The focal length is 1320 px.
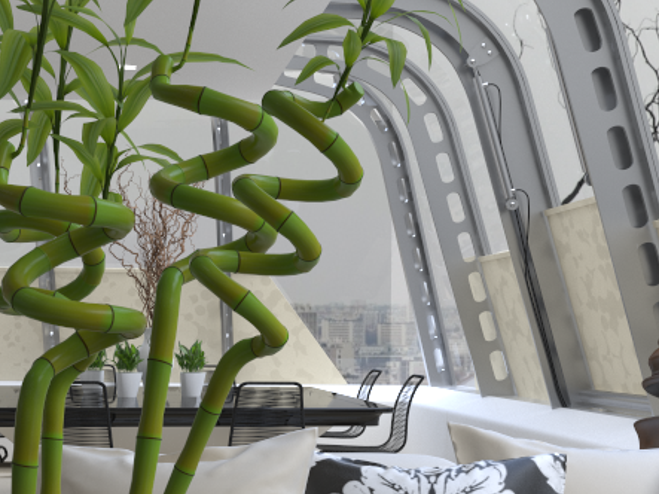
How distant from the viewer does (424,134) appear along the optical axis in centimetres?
954

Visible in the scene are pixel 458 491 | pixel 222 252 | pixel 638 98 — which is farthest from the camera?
pixel 638 98

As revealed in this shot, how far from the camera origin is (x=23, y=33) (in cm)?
94

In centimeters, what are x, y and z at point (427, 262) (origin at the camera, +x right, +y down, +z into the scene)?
(83, 14, 1120)

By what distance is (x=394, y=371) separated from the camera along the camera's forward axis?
37.8 ft

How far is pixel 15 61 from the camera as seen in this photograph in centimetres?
99

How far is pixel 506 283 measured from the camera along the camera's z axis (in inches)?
356

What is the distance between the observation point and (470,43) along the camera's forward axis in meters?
7.94

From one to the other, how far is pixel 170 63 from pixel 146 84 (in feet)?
0.30

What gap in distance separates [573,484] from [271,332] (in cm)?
189

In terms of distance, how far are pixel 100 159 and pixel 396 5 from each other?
678 centimetres

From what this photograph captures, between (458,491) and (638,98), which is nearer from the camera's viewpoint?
(458,491)

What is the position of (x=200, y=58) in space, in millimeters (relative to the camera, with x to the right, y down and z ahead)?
(-121, -175, 1256)

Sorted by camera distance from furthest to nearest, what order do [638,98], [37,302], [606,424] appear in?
[606,424], [638,98], [37,302]

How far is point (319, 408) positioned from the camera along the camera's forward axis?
7.18 m

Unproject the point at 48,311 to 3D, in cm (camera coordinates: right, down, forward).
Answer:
(-19, 4, 89)

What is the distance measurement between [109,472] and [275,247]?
8.84 meters

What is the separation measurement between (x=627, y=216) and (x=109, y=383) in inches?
199

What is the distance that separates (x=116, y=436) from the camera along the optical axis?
738 centimetres

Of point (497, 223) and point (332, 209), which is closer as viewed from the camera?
point (497, 223)

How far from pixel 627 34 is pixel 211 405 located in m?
5.74

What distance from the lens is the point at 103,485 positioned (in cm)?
250

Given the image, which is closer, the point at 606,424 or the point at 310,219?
the point at 606,424
